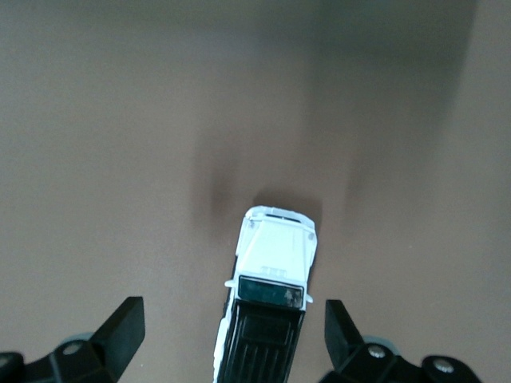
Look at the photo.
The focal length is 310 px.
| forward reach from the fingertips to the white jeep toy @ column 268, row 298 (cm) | 2.2 |
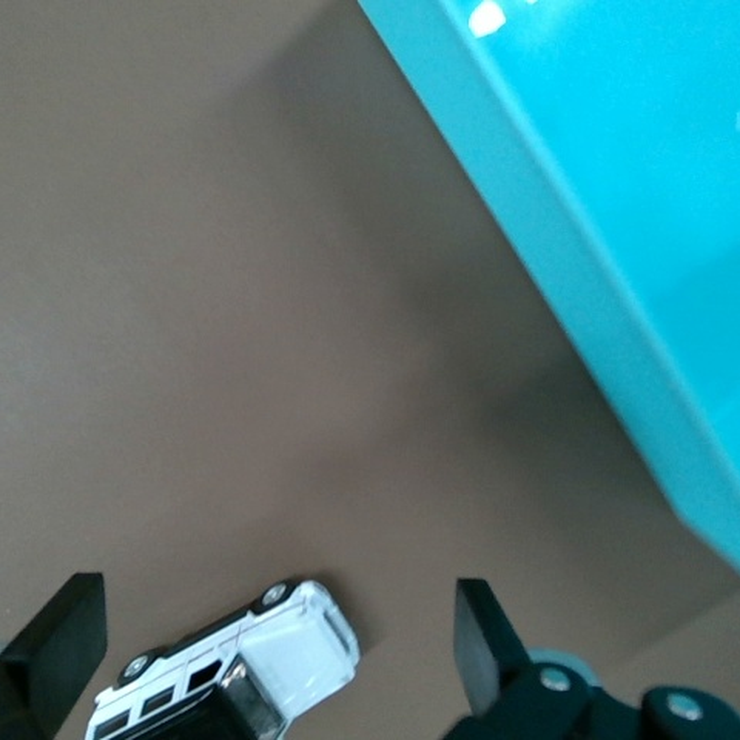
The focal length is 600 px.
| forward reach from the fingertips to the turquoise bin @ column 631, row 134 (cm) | 11.5 |
